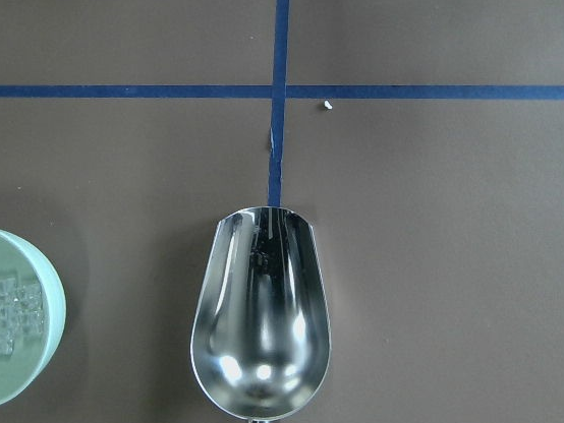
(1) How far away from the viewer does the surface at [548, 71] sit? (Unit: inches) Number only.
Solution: 13.4
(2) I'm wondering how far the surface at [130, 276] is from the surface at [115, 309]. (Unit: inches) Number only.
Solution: 1.2
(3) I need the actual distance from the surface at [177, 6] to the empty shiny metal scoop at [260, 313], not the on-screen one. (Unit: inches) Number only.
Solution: 9.7
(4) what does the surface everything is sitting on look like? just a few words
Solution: grey-brown with blue lines
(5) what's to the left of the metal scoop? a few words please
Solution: a pale green round container
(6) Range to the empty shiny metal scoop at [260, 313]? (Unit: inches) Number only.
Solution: 13.2
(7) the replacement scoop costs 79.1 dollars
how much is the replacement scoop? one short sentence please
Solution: the replacement scoop costs 79.1 dollars.
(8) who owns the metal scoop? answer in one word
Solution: unknown
